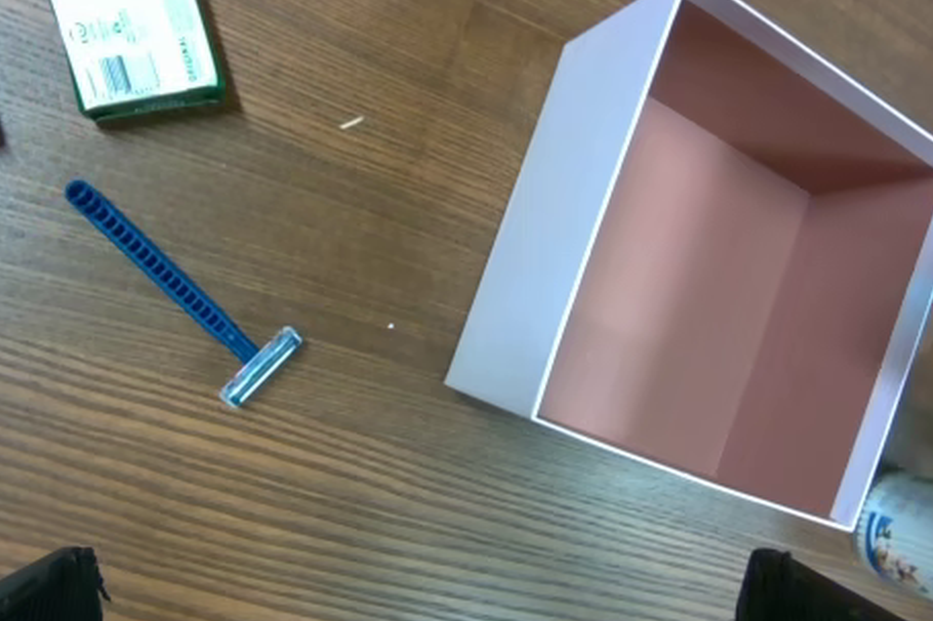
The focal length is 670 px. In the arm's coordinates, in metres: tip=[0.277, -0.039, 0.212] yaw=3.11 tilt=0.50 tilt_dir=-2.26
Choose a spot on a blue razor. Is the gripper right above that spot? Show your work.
Blue razor: at (261, 361)
Where the gripper would land: (265, 385)
Gap right in the picture ≈ -0.003 m
Gap up in the picture ≈ 0.012 m
Picture right, in the arm's axes = (cos(yaw), sin(yaw)) = (cos(3.11), sin(3.11)) = (-1.000, 0.032)
Picture up, in the arm's axes = (-sin(yaw), cos(yaw)) = (-0.032, -1.000)
Move = gap right · picture right + gap up · picture up = -0.003 · (-1.000, 0.032) + 0.012 · (-0.032, -1.000) = (0.003, -0.012) m
Target = tip + move = (0.277, -0.039) + (0.003, -0.012) = (0.280, -0.051) m
Length of the move = √(0.003² + (-0.012)²) = 0.012 m
Lined up (within 0.02 m)? 0.012 < 0.02, so yes
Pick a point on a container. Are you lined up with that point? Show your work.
Container: at (694, 326)
Where the gripper would land: (265, 385)
Gap right in the picture ≈ 0.243 m
Gap up in the picture ≈ 0.027 m
Picture right, in the arm's axes = (cos(yaw), sin(yaw)) = (cos(3.11), sin(3.11)) = (-1.000, 0.032)
Picture up, in the arm's axes = (-sin(yaw), cos(yaw)) = (-0.032, -1.000)
Move = gap right · picture right + gap up · picture up = 0.243 · (-1.000, 0.032) + 0.027 · (-0.032, -1.000) = (-0.244, -0.019) m
Target = tip + move = (0.277, -0.039) + (-0.244, -0.019) = (0.033, -0.058) m
Length of the move = √((-0.244)² + (-0.019)²) = 0.245 m
Lined up (within 0.02 m)? 0.245 ≥ 0.02, so no
